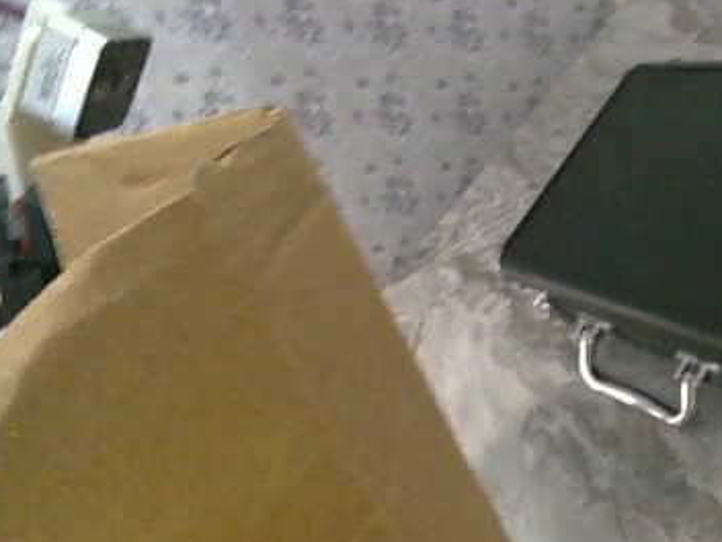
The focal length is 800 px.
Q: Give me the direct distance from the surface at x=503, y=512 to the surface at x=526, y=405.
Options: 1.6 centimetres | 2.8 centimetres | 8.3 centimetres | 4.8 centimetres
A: 8.3 centimetres
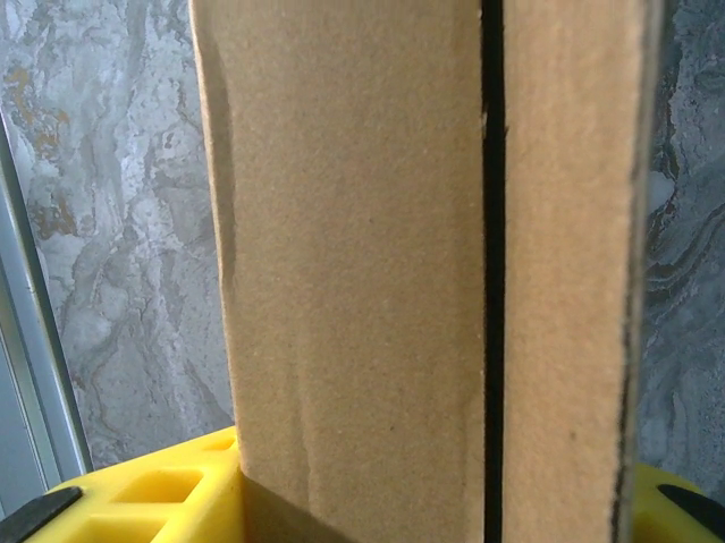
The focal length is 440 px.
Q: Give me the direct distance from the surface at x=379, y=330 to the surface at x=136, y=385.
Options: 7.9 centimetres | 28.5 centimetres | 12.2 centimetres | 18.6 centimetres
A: 18.6 centimetres
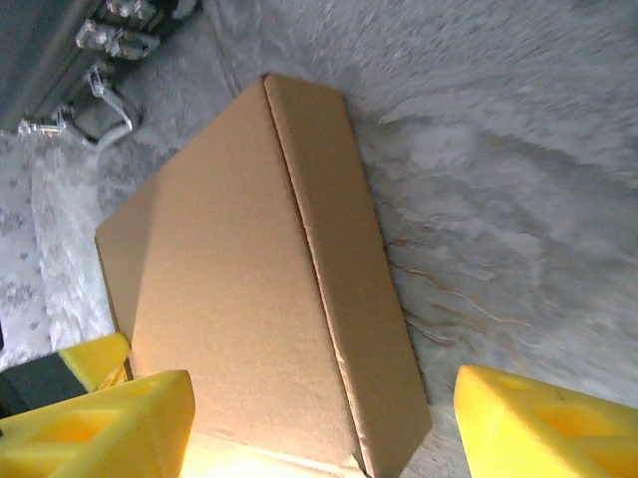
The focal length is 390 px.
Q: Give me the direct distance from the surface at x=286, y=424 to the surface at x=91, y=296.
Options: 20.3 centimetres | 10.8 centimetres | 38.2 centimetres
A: 38.2 centimetres
